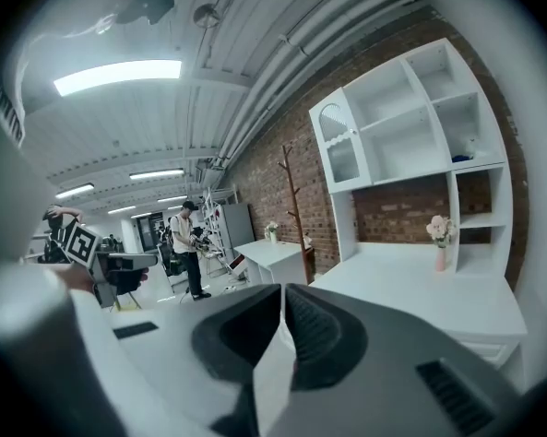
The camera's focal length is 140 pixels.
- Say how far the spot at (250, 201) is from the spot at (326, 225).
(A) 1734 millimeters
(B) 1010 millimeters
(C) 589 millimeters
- A
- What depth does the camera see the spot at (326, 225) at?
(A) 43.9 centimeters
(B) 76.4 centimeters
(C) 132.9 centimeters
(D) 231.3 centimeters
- C
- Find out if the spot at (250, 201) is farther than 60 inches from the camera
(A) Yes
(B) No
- A
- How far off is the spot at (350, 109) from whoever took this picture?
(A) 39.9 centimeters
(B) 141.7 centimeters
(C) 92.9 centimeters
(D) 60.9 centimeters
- D
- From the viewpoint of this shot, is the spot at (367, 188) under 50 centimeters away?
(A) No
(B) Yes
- A
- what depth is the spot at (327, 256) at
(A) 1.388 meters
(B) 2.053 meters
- A
